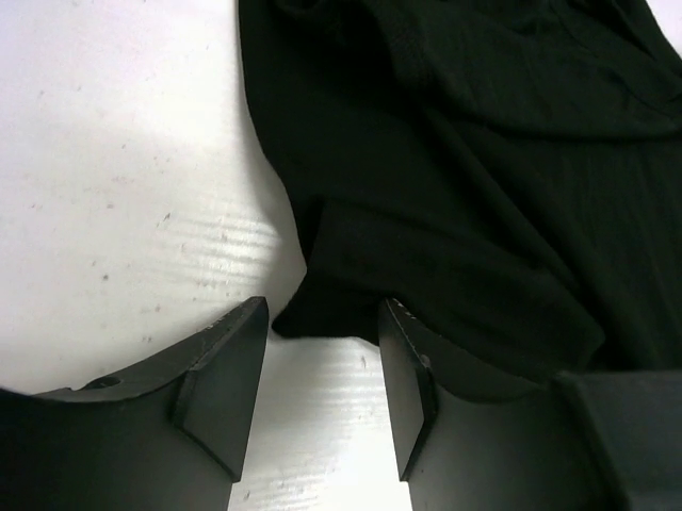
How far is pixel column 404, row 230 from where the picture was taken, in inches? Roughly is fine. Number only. 7
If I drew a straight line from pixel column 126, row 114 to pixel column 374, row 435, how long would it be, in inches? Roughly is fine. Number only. 6
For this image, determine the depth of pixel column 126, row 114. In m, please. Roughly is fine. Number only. 0.14
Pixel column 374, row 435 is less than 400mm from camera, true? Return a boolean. True
